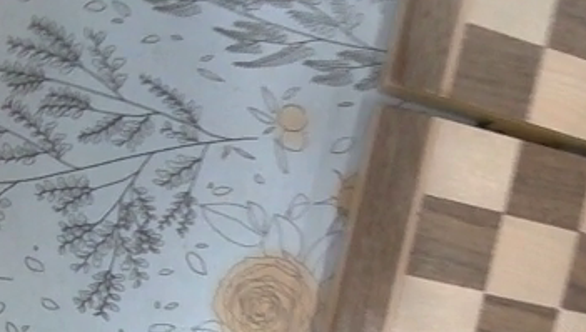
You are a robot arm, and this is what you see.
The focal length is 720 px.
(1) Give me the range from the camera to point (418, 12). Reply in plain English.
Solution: It's roughly 10.1 in from the lens.
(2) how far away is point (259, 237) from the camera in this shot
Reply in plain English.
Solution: 10.9 in or so.
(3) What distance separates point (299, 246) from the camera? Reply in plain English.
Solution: Somewhere near 10.9 in.
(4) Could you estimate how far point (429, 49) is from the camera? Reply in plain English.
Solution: That's 10.1 in.
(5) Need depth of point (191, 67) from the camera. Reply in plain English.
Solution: 11.0 in, roughly.
